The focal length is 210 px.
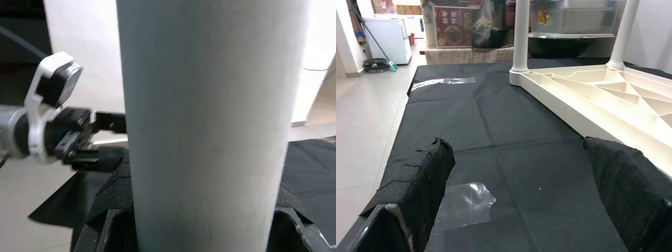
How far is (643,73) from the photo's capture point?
0.629m

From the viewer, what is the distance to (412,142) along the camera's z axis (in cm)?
33.4

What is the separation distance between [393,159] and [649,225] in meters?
0.306

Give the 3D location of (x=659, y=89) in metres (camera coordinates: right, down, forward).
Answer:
(0.384, -0.096, 0.544)

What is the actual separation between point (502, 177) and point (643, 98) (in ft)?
1.103

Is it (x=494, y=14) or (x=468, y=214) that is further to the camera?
(x=494, y=14)

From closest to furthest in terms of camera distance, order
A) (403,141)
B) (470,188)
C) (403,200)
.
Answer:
(403,200), (470,188), (403,141)

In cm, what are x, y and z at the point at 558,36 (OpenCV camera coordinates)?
(20.7, -37.0, 86.9)

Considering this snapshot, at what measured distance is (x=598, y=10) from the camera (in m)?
0.870

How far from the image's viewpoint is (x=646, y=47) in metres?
0.840

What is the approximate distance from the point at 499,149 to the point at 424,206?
249 millimetres

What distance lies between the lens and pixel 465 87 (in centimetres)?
55.7

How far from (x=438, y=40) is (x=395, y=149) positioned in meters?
0.959

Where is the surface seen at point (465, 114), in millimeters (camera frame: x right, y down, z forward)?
(-83, -26, 424)

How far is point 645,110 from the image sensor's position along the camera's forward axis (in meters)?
0.372

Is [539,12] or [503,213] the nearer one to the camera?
[503,213]

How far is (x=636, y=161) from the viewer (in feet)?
0.239

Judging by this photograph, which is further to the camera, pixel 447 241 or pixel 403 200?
pixel 447 241

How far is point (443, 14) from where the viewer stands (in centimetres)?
107.1

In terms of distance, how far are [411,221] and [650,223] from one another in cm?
7.1

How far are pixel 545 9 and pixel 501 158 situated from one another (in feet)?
2.810

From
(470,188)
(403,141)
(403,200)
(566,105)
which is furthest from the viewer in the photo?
(566,105)

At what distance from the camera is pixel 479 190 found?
0.249 metres
